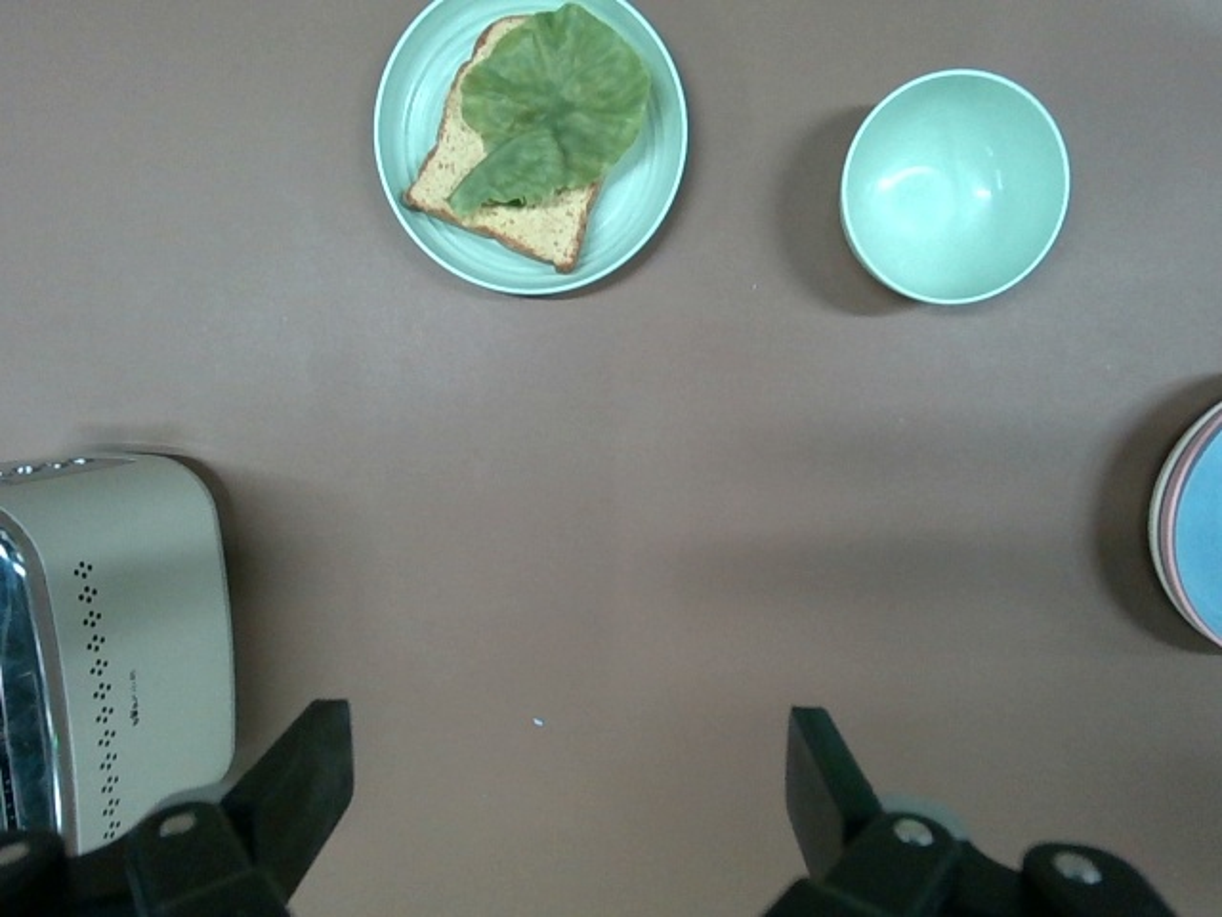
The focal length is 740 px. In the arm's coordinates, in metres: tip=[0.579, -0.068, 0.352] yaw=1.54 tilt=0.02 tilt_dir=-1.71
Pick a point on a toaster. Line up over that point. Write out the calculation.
Toaster: at (117, 635)
Where the gripper would land: (611, 512)
Error right in the image: about -0.266 m
Error up in the image: about -0.045 m
Image right, in the arm's axes = (cos(yaw), sin(yaw)) = (cos(1.54), sin(1.54)) = (0.031, 1.000)
Image up, in the arm's axes = (-sin(yaw), cos(yaw)) = (-1.000, 0.031)
Move = error right * image right + error up * image up = -0.266 * (0.031, 1.000) + (-0.045) * (-1.000, 0.031) = (0.037, -0.267) m
Goal = tip + move = (0.579, -0.068) + (0.037, -0.267) = (0.616, -0.335) m
Distance to move = sqrt(0.037^2 + (-0.267)^2) = 0.270 m
Lined up already (within 0.02 m)? 0.270 >= 0.02, so no
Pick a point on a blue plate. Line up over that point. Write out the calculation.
Blue plate: at (638, 191)
Where the gripper would land: (611, 512)
Error right in the image: about 0.021 m
Error up in the image: about 0.212 m
Image right, in the arm's axes = (cos(yaw), sin(yaw)) = (cos(1.54), sin(1.54)) = (0.031, 1.000)
Image up, in the arm's axes = (-sin(yaw), cos(yaw)) = (-1.000, 0.031)
Move = error right * image right + error up * image up = 0.021 * (0.031, 1.000) + 0.212 * (-1.000, 0.031) = (-0.211, 0.028) m
Goal = tip + move = (0.579, -0.068) + (-0.211, 0.028) = (0.368, -0.040) m
Distance to move = sqrt((-0.211)^2 + 0.028^2) = 0.213 m
Lined up already (within 0.02 m)? 0.213 >= 0.02, so no
